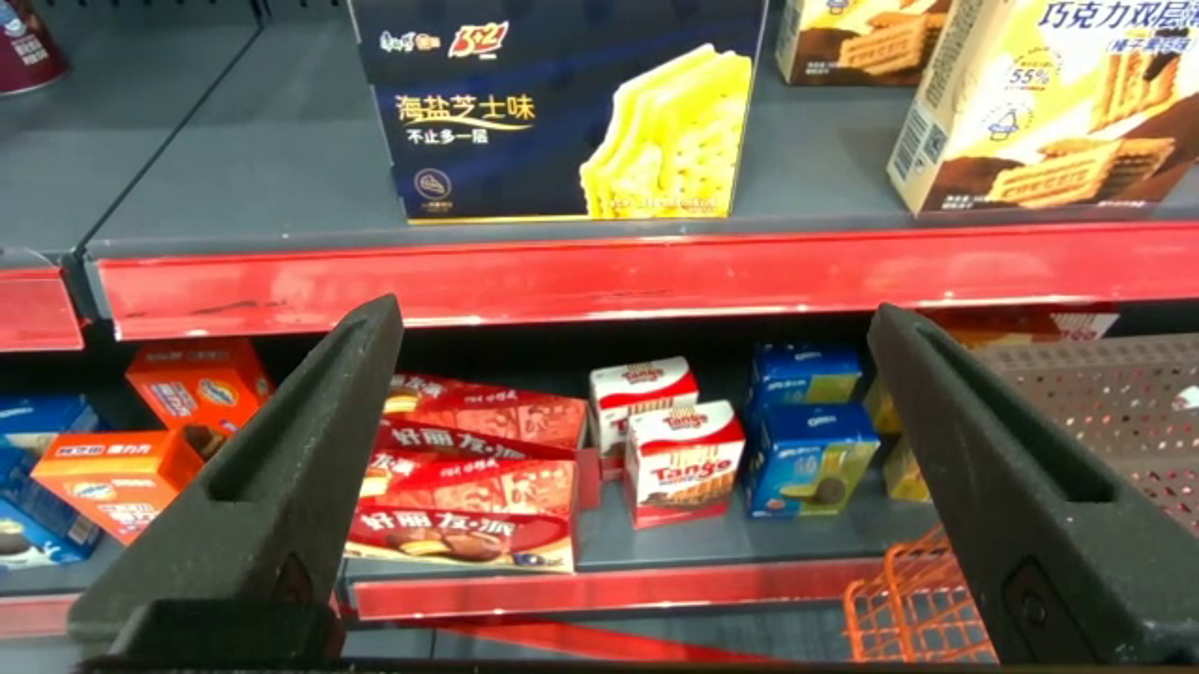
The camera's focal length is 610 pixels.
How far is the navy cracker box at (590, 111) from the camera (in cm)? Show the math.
Physical span ≈ 16.5 cm
Edges: (379, 111), (746, 111)
Span in the image = 746 - 379 = 367 px
Depth = focal length * physical span / span in the image = 610 * 16.5 / 367 = 27.4 cm
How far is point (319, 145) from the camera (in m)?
0.363
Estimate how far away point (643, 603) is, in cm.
59.5
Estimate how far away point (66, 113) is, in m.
0.392
